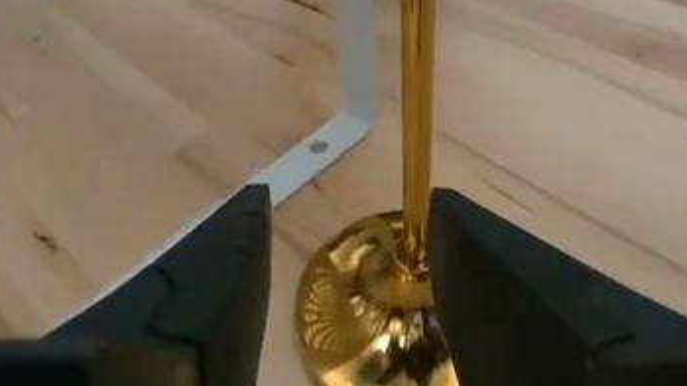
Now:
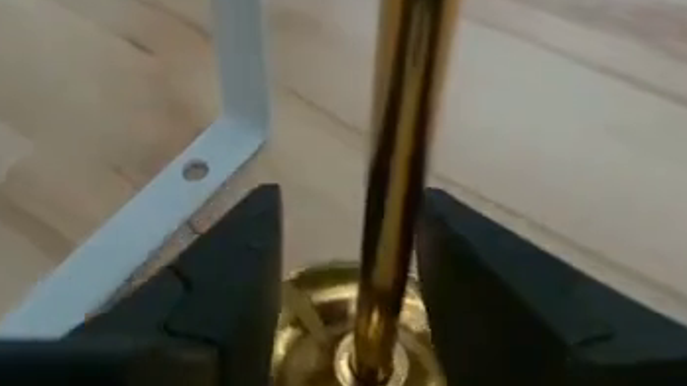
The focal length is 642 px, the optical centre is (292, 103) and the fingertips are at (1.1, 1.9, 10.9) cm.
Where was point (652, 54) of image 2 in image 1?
[684, 85]
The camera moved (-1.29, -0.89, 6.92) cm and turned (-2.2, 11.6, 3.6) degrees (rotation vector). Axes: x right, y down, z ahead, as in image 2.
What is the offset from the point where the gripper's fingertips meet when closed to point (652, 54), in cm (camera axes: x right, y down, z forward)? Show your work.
Same point in image 1: (684, 85)
Lens distortion: small
Without the rotation = (684, 85) rotated by (2.2, -11.6, -3.6) degrees = (522, 45)
Shift in x = 522 - 652 = -130 px
Pixels from centre = 522 - 292 = 230 px
Depth = (focal length * move right - pixels from centre * move ahead) / shift = (642 * (-1.29) - 230 * 6.92) / (-130) = (-828.18 - 1591.6) / (-130) = -2419.78 / (-130) = 18.6 cm
Right of the camera = (x - centre x) * depth / focal length = (652 - 292) * 18.6 / 642 = 10.4 cm
Down from the camera = (y - centre y) * depth / focal length = (54 - 103) * 18.6 / 642 = -1.4 cm
Offset = (right, down, depth) - fingertips = (10.4, -1.4, 18.6) - (1.1, 1.9, 10.9) = (9.3, -3.3, 7.7) cm
If I closed now, would that point be between the fingertips? no
